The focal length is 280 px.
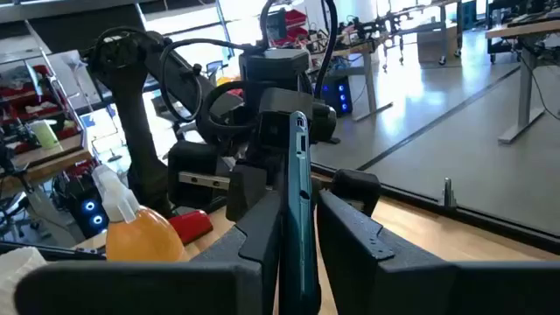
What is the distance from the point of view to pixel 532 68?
200.9cm

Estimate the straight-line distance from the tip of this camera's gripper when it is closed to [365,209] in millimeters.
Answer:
171

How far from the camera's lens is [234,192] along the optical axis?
0.241 m

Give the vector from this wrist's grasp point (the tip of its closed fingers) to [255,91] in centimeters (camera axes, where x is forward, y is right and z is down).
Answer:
(18.6, -3.5, -8.5)

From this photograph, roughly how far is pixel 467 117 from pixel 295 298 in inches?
126.90

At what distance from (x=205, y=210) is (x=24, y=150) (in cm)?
232.5

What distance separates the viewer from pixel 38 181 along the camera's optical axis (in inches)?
70.04

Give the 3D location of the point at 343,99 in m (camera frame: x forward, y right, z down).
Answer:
(3.606, 0.823, -0.712)

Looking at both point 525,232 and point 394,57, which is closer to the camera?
point 525,232

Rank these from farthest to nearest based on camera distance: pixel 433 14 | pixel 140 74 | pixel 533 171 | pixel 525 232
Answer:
pixel 433 14 > pixel 533 171 > pixel 140 74 > pixel 525 232

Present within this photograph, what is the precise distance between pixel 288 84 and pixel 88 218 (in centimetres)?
234.9

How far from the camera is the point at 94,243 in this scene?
26.83 inches

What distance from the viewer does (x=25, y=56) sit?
9.850 feet

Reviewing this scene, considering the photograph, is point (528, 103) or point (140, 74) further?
point (528, 103)

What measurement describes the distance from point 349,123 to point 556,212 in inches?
85.67

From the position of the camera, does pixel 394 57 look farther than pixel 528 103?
Yes

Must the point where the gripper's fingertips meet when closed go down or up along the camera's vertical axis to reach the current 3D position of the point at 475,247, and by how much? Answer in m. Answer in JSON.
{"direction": "down", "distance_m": 0.111}

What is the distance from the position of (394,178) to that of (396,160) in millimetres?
289

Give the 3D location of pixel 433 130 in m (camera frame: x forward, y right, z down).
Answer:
(2.647, 1.450, -0.232)

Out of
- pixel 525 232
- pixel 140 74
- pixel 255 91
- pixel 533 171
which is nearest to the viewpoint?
pixel 255 91

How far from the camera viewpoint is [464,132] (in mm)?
2456

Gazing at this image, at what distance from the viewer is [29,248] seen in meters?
0.467

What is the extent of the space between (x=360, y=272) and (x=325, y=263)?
2.9 cm

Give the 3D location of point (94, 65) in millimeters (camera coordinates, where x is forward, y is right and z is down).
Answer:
(429, -281, -138)

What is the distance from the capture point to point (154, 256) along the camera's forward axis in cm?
31.8

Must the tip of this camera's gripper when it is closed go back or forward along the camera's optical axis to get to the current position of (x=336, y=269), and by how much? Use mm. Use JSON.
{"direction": "back", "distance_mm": 28}

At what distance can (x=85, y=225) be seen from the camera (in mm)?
2107
